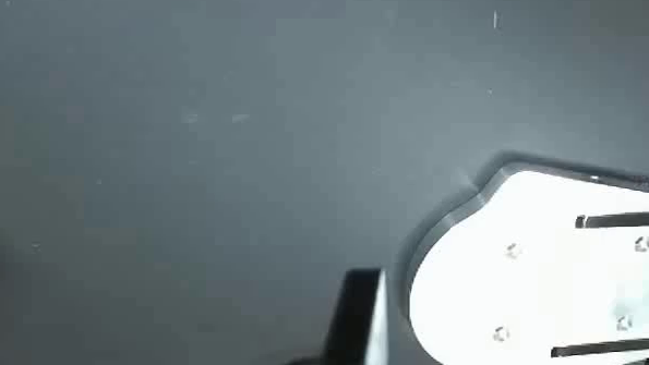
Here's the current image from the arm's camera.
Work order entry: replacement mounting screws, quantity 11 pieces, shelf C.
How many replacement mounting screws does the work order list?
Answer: The work order lists 11 pieces.
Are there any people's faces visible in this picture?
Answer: No, there are no faces in the picture.
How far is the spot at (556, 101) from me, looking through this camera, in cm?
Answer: 51.8 cm
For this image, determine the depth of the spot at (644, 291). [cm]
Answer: 57.1 cm
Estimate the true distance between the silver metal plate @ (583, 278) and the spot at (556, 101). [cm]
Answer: 13.4 cm
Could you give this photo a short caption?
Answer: Bright slotted shape on a dark grey surface
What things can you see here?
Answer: I can see a dark grey surface, a bright white plate-like object with slots and screw-like spots, and a blurry dark object at the bottom edge.
